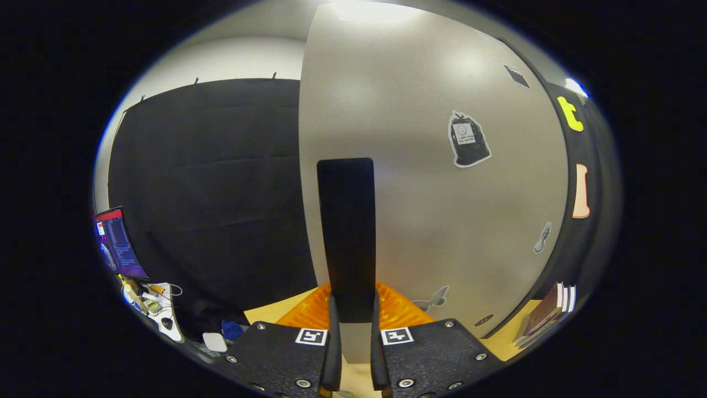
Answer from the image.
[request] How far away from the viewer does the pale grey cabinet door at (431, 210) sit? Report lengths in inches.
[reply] Roughly 5.3 in.
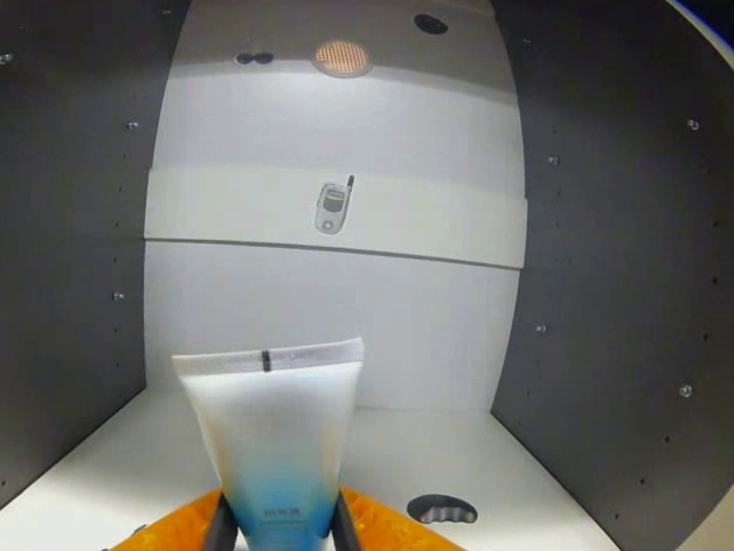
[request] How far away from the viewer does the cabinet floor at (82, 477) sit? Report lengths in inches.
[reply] Roughly 5.7 in.
